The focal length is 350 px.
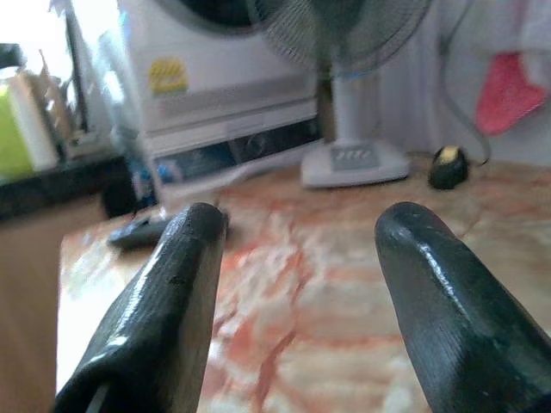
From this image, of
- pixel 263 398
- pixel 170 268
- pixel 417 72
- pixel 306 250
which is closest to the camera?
pixel 170 268

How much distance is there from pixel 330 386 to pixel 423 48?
806 millimetres

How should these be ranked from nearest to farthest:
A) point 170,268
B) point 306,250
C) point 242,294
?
point 170,268 → point 242,294 → point 306,250

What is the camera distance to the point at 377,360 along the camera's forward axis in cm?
31.2

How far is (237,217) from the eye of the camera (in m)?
0.677

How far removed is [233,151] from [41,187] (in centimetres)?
50.3

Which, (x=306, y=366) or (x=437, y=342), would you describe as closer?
(x=437, y=342)

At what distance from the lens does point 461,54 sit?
794 mm

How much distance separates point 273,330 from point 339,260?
5.97 inches

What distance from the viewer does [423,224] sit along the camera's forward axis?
0.089 metres

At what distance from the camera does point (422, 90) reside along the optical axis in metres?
0.857

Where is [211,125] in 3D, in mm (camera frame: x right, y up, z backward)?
(-193, 224, -959)

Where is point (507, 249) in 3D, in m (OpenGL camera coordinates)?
(0.290, -0.055, -0.442)

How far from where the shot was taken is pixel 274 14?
67.5 centimetres

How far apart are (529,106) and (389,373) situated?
0.664 meters

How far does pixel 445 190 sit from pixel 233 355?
1.642ft

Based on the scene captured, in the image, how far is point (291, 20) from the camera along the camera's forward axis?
2.253ft

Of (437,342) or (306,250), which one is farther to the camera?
(306,250)

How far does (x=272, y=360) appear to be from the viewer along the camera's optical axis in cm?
32.8

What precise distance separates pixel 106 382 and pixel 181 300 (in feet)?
0.056

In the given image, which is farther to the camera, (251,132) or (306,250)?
(251,132)

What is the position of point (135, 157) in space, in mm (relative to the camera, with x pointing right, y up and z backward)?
(-437, 147, -1037)

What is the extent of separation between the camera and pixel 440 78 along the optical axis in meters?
0.843
